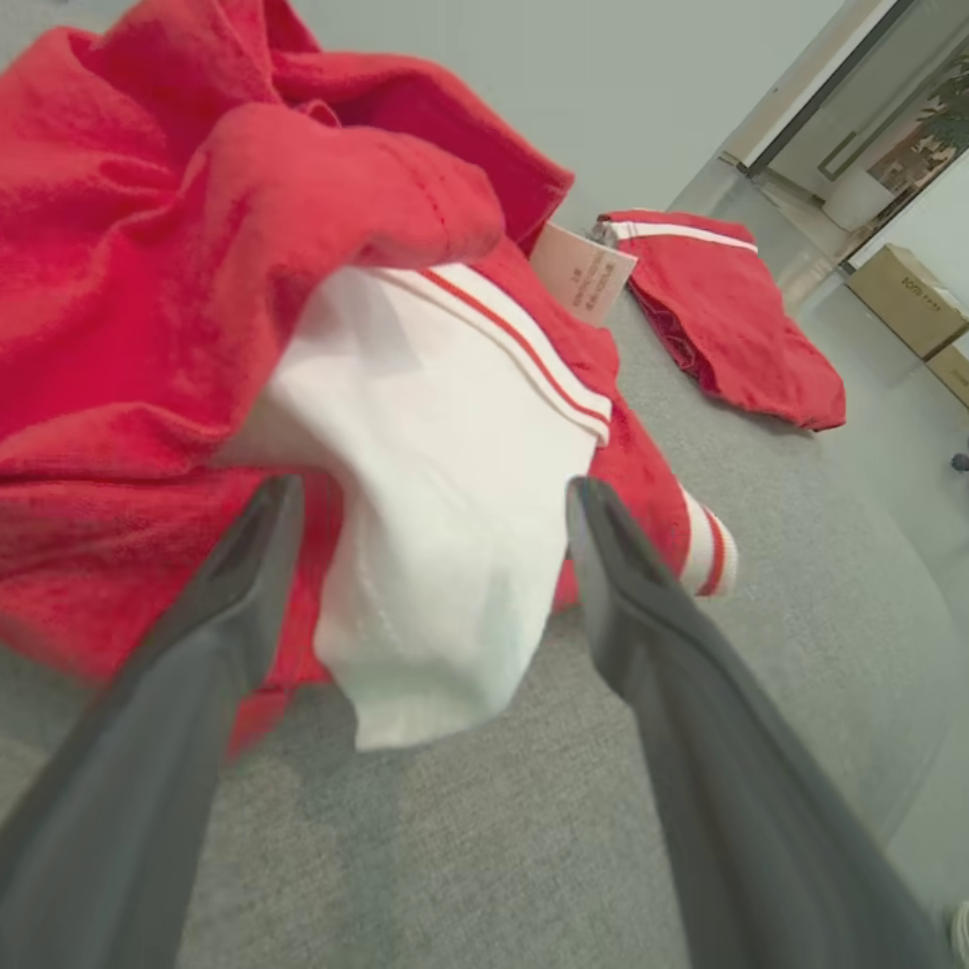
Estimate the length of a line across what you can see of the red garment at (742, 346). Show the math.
Physical size ≈ 16.1 cm
Edges: (659, 212), (789, 420)
Size in pixels = √((789 - 659)² + (420 - 212)²) = 245 px
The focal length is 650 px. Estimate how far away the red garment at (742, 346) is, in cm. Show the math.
Depth = focal length × physical size / size in pixels = 650 × 16.1 / 245 = 42.7 cm
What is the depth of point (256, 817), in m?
0.125
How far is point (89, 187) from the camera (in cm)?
11.3
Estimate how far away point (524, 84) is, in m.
0.839
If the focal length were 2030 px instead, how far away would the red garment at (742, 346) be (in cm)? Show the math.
Depth = focal length × physical size / size in pixels = 2030 × 16.1 / 245 = 133.4 cm
